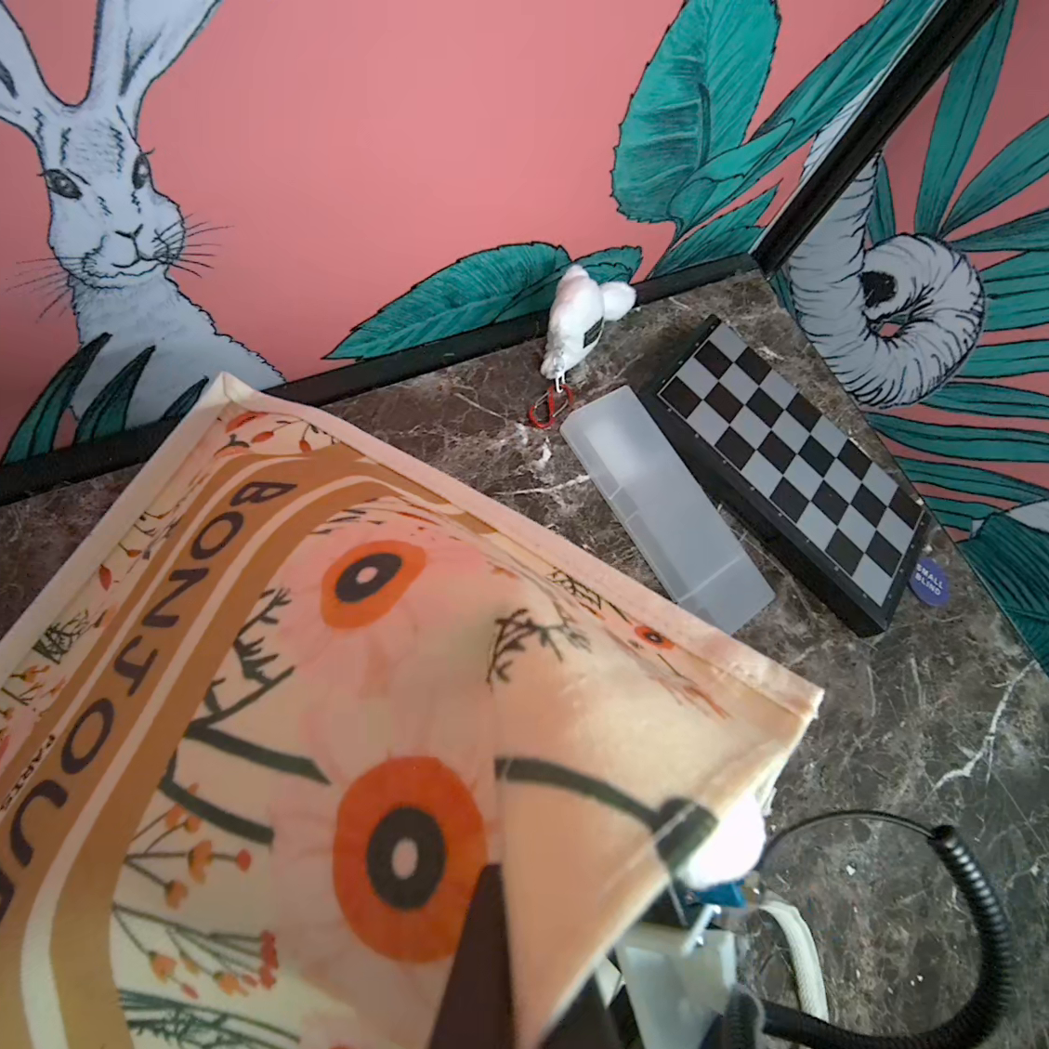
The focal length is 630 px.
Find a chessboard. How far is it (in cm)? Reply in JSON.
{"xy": [836, 520], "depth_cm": 55.9}
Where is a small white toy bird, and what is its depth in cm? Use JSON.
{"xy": [588, 304], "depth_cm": 51.4}
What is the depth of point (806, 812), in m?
0.475
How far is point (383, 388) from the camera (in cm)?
49.8
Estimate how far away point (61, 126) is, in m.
0.279
